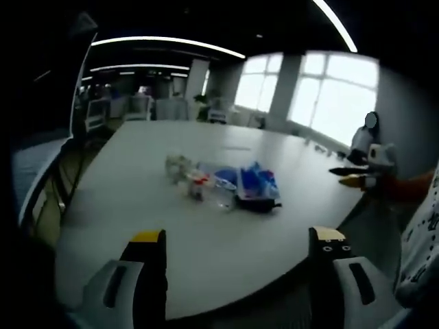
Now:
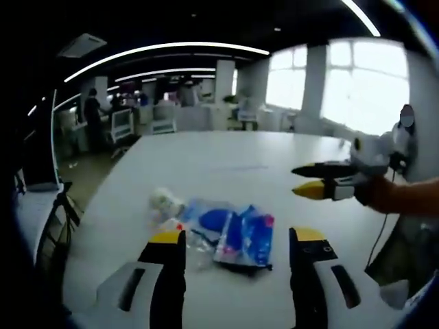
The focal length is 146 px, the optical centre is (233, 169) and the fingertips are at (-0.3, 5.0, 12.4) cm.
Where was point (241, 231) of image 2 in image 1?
[255, 176]
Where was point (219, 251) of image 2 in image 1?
[240, 193]
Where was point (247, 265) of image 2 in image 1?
[268, 199]
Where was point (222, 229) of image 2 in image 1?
[236, 180]
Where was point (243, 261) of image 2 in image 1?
[263, 197]
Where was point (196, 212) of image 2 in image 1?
[208, 172]
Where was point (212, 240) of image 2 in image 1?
[230, 189]
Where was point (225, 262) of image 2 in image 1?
[248, 200]
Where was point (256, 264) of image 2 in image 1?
[273, 199]
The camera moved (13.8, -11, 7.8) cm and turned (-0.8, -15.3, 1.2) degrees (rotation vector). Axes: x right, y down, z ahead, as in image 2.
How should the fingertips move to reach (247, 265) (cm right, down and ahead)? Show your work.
Same point in image 1: (268, 199)
Lens distortion: too large to triangulate
Estimated depth ≈ 21.9 cm
Right of the camera ≈ 2.4 cm
Down from the camera ≈ 17.3 cm
From the fingertips = (right, down, depth) − fingertips = (2.4, 17.3, 21.9) − (-0.3, 5.0, 12.4) = (2.7, 12.3, 9.5) cm
If I closed now, would that point be between the fingertips? no
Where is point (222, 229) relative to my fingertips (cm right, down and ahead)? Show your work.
Same point in image 1: (236, 180)
Lens distortion: small
Corrected for the turn = (236, 180) rotated by (0.8, 15.3, -1.2) degrees = (276, 178)
Shift in x = 276 − 222 = 54 px
Pixels from centre = 276 − 233 = 43 px
Depth = (focal length × move right − pixels from centre × move ahead) ÷ shift = (146 × 13.8 − 43 × 7.8) ÷ 54 = (2014.8 − 335.4) ÷ 54 = 1679.4 ÷ 54 = 31.1 cm
Right of the camera ≈ -2.5 cm
Down from the camera ≈ 13.8 cm
From the fingertips = (right, down, depth) − fingertips = (-2.5, 13.8, 31.1) − (-0.3, 5.0, 12.4) = (-2.2, 8.8, 18.7) cm
If I closed now, would that point be between the fingertips? no
